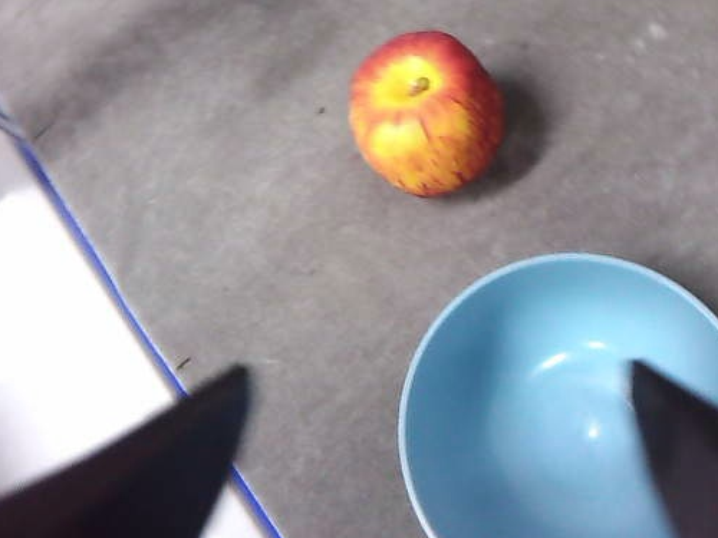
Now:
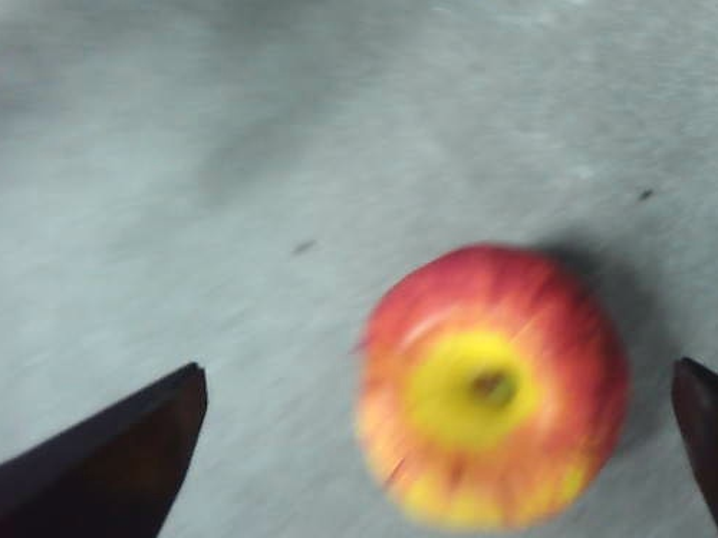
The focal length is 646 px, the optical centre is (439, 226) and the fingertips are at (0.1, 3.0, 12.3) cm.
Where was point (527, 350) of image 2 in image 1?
[433, 58]
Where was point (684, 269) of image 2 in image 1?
[547, 79]
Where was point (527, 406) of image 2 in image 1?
[434, 86]
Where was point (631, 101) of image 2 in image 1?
[512, 2]
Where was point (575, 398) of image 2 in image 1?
[459, 77]
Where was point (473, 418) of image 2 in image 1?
[407, 99]
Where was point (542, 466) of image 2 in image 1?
[442, 107]
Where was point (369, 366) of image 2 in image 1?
[353, 94]
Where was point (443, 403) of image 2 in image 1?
[391, 97]
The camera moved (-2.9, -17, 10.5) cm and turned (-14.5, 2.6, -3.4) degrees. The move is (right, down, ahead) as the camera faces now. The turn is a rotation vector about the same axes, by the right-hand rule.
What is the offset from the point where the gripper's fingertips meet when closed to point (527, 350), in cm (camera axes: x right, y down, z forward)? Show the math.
Match in image 1: (433, 58)
Lens distortion: small
Corrected for the turn = (433, 58) rotated by (14.5, -2.6, 3.4) degrees = (418, -134)
Disparity in y = -134 - 350 = -484 px
Pixels from centre = -134 - 226 = -360 px
Depth = (focal length * move down - pixels from centre * move ahead) / disparity = (646 * (-17) - (-360) * 10.5) / (-484) = (-10982 - (-3780)) / (-484) = -7202 / (-484) = 14.9 cm
Right of the camera = (x - centre x) * depth / focal length = (527 - 439) * 14.9 / 646 = 2.0 cm
Down from the camera = (y - centre y) * depth / focal length = (350 - 226) * 14.9 / 646 = 2.9 cm
Offset = (right, down, depth) - fingertips = (2.0, 2.9, 14.9) - (0.1, 3.0, 12.3) = (1.9, -0.1, 2.6) cm
Between the fingers? no
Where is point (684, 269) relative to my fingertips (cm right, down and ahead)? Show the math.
Match in image 1: (547, 79)
Lens distortion: small
Corrected for the turn = (547, 79) rotated by (14.5, -2.6, 3.4) degrees = (540, -99)
Disparity in y = -99 - 269 = -368 px
Pixels from centre = -99 - 226 = -325 px
Depth = (focal length * move down - pixels from centre * move ahead) / disparity = (646 * (-17) - (-325) * 10.5) / (-368) = (-10982 - (-3412.5)) / (-368) = -7569.5 / (-368) = 20.6 cm
Right of the camera = (x - centre x) * depth / focal length = (684 - 439) * 20.6 / 646 = 7.8 cm
Down from the camera = (y - centre y) * depth / focal length = (269 - 226) * 20.6 / 646 = 1.4 cm
Offset = (right, down, depth) - fingertips = (7.8, 1.4, 20.6) - (0.1, 3.0, 12.3) = (7.7, -1.6, 8.3) cm
Between the fingers? no
